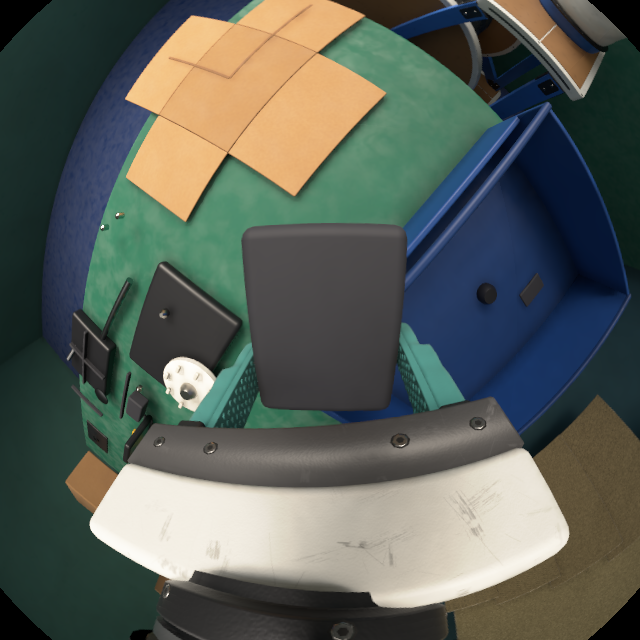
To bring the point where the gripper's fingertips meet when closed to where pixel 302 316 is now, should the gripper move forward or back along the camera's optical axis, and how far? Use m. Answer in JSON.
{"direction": "back", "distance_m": 0.038}

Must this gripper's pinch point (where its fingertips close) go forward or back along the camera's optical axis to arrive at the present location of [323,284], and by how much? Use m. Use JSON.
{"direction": "back", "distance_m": 0.044}

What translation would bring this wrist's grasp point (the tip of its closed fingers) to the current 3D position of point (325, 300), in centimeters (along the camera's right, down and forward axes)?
(-0.2, -2.5, -4.2)

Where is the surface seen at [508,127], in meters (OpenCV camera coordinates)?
(0.244, -0.249, 0.190)

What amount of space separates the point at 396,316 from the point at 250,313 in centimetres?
6.8

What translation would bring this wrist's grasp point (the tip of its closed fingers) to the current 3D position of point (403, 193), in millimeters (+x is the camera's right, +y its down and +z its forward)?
(118, -202, 171)

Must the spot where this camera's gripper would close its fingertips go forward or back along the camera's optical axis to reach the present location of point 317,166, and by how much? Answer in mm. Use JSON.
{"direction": "forward", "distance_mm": 156}

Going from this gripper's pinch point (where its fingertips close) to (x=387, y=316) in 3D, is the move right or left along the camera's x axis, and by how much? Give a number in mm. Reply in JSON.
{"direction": "right", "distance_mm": 27}

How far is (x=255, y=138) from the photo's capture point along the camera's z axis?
293 mm

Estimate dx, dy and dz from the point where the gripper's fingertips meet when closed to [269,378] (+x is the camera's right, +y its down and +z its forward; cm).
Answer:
(-3.0, 1.4, -2.5)

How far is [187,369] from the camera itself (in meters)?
0.412

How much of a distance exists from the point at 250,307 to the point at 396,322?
0.223 ft

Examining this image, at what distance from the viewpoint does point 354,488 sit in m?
0.043

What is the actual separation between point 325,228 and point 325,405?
0.090m

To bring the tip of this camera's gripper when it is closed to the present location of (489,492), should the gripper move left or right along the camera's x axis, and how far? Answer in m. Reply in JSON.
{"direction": "right", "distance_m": 0.029}

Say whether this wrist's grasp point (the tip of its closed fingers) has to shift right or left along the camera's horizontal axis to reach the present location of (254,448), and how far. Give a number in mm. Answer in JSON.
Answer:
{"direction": "left", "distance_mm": 21}

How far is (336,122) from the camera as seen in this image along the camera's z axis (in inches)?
10.98

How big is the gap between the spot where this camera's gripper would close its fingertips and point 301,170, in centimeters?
28.0

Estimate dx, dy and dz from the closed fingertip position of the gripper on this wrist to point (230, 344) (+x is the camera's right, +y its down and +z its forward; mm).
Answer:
(-168, 28, 288)

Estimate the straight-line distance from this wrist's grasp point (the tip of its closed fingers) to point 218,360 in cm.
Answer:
34.1
